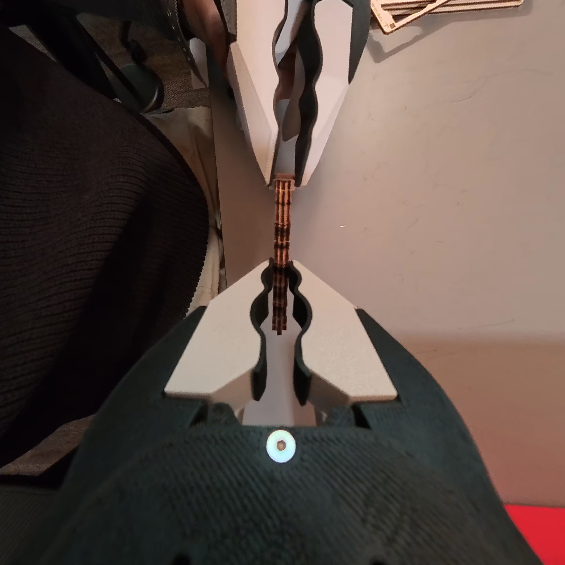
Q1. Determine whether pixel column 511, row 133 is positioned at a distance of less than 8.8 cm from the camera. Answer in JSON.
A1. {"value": false}

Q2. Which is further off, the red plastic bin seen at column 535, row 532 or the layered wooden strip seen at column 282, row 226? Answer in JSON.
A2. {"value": "red plastic bin"}

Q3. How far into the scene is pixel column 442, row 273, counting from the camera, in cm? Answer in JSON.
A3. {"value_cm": 21.4}

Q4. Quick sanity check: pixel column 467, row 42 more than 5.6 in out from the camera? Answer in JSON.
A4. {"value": true}

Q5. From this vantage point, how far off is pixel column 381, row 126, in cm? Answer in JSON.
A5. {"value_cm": 22.3}

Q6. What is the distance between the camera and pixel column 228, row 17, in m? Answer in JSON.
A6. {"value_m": 0.111}

